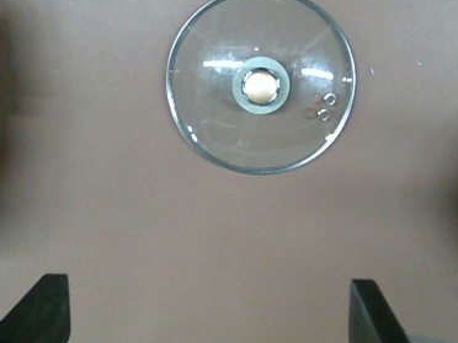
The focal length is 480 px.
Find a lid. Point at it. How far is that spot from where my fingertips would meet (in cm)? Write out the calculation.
Where the fingertips would meet: pixel (210, 304), depth ≈ 16.4 cm
Lid: pixel (262, 79), depth ≈ 55.9 cm
Ahead = object depth - fingertip depth = 55.9 - 16.4 = 39.5 cm
Right of the fingertips ≈ 3.7 cm
Down from the fingertips ≈ -11.5 cm
Total distance = √(ahead² + right² + down²) = √(39.5² + 3.7² + (-11.5)²) = 41.3 cm
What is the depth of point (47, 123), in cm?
63.8
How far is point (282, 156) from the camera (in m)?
0.631
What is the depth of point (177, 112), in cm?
62.6
